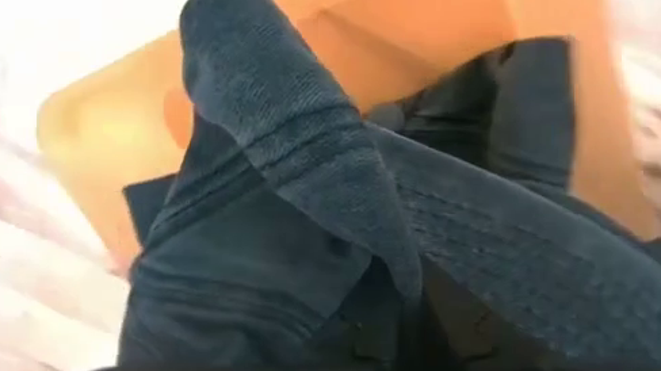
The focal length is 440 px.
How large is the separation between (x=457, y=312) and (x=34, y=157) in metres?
0.25

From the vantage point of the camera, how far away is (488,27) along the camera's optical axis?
18.2 cm

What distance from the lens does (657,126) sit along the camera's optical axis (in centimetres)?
18.4

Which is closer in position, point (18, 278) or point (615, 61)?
point (615, 61)

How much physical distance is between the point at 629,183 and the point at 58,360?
352mm

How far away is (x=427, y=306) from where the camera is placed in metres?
0.08

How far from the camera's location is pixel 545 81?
176mm

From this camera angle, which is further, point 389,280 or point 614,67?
point 614,67

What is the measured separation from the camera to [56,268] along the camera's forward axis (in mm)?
265

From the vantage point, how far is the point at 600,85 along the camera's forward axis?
182 mm

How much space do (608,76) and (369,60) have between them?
104 millimetres

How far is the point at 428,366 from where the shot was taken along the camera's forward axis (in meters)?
0.08

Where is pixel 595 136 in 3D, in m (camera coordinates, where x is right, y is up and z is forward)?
(0.120, 0.022, 0.190)

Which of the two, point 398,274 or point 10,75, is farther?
point 10,75

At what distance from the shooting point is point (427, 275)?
8.9cm

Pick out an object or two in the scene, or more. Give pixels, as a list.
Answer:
- grey knit hat [386, 225]

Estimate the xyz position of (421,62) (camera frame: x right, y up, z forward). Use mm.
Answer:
(40, 54, 191)

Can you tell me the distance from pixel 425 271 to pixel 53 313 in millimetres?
274
